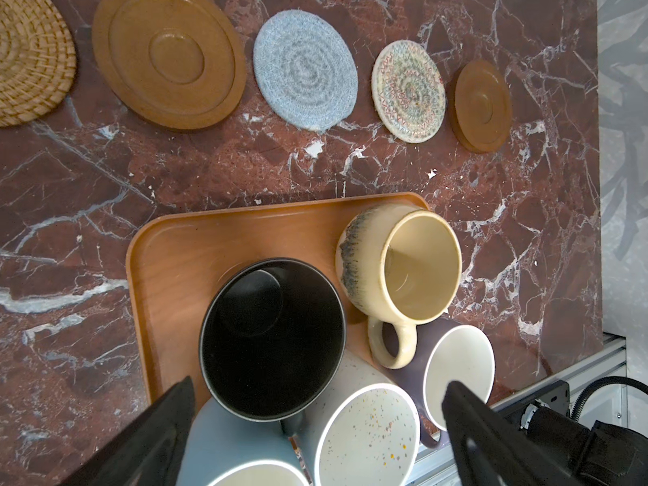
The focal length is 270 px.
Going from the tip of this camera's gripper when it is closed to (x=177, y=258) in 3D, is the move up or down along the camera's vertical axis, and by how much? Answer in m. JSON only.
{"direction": "up", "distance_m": 0.038}

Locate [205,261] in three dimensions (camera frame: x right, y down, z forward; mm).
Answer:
(-103, 15, 236)

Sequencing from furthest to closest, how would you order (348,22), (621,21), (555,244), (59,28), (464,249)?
(621,21) → (555,244) → (464,249) → (348,22) → (59,28)

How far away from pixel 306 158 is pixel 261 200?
61 mm

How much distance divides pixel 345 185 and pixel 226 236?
0.434 feet

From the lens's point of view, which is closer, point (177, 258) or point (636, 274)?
point (177, 258)

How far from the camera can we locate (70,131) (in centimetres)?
19.8

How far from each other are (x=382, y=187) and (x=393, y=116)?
0.075 meters

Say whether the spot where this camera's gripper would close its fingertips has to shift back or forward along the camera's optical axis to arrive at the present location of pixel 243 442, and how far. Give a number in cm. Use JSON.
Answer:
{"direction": "forward", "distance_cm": 7.6}

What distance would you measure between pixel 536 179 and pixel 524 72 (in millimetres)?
149

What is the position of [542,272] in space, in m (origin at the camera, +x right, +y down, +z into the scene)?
(0.347, 0.044, 0.443)

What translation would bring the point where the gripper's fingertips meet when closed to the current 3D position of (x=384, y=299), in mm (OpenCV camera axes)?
(49, -11, 114)

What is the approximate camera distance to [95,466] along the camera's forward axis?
59 millimetres

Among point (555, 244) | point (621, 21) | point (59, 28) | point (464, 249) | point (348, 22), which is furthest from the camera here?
point (621, 21)

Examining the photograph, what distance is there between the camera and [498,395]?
0.404 meters

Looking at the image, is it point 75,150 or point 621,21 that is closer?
point 75,150

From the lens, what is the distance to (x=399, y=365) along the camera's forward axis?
0.771 feet

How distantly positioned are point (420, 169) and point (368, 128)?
8.3 centimetres

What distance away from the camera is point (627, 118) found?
1.709 feet

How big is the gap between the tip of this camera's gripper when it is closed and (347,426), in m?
0.216

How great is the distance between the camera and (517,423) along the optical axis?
0.406 metres

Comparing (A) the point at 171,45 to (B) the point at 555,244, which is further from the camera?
(B) the point at 555,244

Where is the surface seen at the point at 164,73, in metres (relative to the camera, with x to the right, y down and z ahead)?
(-0.128, -0.127, 0.216)

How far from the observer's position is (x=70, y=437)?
0.203 metres

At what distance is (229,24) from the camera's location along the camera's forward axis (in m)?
0.230

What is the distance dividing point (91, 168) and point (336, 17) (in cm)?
26.5

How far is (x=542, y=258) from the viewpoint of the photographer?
44.2 centimetres
